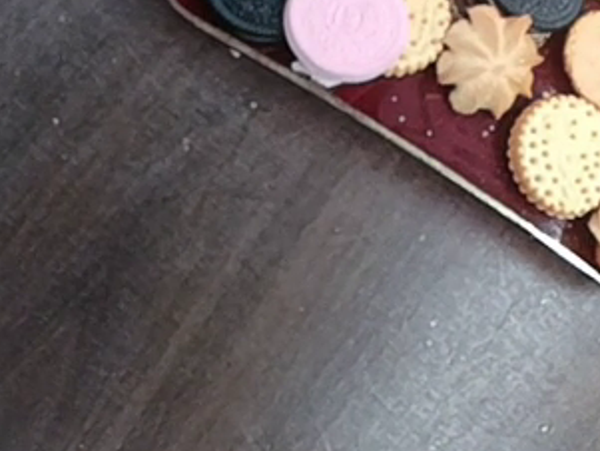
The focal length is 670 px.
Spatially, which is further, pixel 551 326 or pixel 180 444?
pixel 551 326

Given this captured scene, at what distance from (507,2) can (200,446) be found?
8.11 inches

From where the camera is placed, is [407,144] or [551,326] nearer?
[407,144]

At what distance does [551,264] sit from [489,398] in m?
0.059

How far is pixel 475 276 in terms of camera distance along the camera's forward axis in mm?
255

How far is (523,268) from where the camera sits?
0.845ft

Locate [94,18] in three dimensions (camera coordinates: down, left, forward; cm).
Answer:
(-8.0, 7.7, 24.0)

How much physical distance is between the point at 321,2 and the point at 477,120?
7.6 cm

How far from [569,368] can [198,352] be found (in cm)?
15.1

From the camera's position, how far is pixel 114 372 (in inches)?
9.23

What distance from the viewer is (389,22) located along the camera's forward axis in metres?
0.232

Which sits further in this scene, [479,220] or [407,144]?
[479,220]

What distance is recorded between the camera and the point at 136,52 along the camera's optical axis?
24.2 centimetres

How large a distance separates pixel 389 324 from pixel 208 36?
12.8cm

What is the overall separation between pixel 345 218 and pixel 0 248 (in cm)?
12.9

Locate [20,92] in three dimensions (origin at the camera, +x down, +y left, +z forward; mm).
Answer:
(-51, 104, 235)

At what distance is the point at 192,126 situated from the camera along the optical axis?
24.3cm

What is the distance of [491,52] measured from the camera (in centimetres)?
24.0

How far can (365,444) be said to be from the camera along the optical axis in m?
0.245

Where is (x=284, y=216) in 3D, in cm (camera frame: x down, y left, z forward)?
(-0.3, 0.6, 24.6)

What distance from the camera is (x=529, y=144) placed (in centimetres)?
24.5
